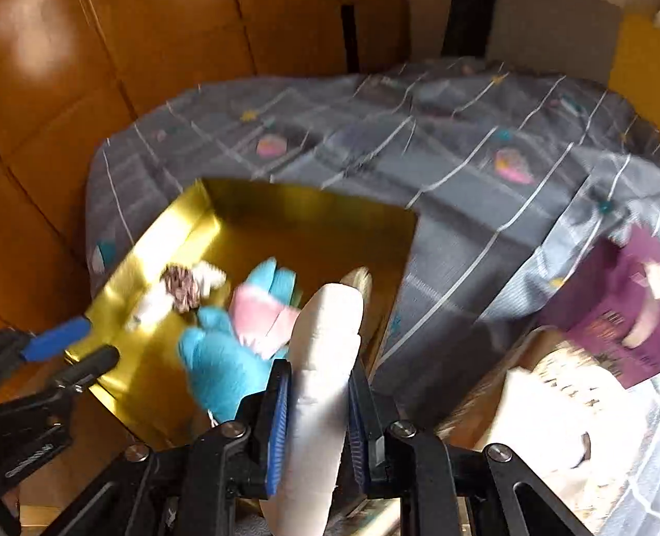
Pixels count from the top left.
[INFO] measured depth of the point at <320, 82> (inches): 24
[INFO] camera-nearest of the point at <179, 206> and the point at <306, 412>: point at <306, 412>
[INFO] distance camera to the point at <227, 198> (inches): 15
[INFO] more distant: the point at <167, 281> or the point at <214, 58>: point at <214, 58>
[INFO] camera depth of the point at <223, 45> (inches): 28
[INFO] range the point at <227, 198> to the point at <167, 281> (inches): 6
